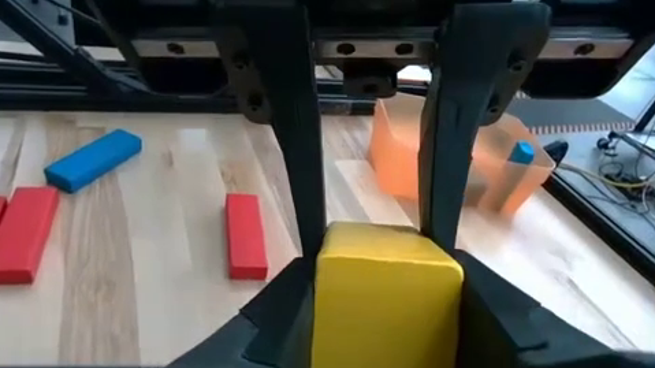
As seen in the photo, which lies farther from the camera: the point at (267, 144) or the point at (223, 81)? Format: JSON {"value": "point at (267, 144)"}
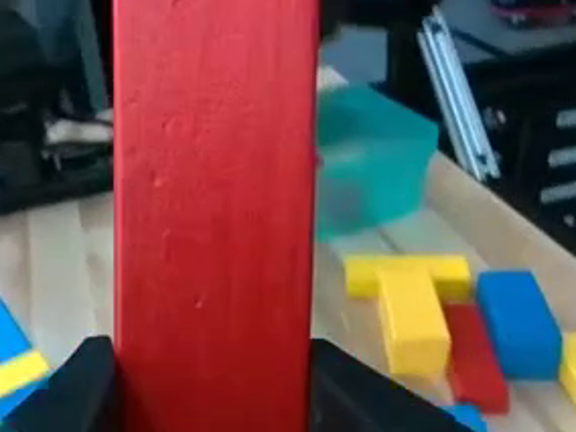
As seen in the photo, which lies farther from the camera: the point at (228, 220) or the point at (412, 138)? Format: JSON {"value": "point at (412, 138)"}
